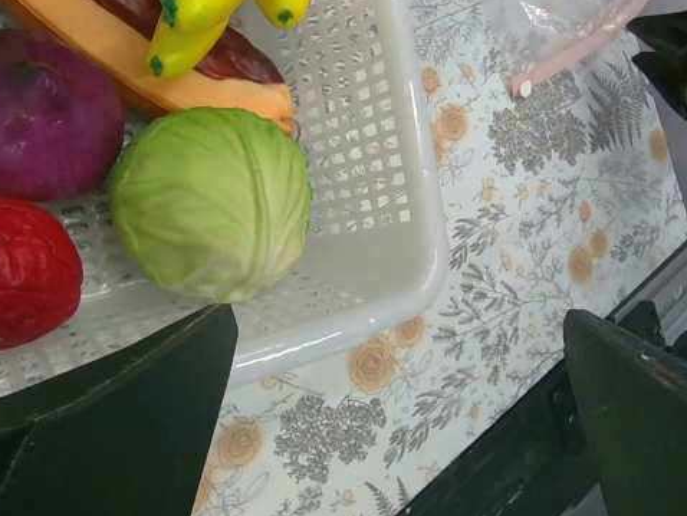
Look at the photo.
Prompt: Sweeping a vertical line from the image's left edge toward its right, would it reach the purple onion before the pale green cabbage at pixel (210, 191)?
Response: yes

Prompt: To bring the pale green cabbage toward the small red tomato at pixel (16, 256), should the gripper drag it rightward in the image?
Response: no

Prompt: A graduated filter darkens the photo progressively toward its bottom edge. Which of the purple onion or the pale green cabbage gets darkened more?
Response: the pale green cabbage

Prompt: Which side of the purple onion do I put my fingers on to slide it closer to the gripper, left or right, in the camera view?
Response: left

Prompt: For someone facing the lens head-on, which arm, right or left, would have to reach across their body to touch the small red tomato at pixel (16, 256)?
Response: left

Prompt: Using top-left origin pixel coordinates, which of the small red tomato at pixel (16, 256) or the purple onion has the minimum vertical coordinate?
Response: the purple onion

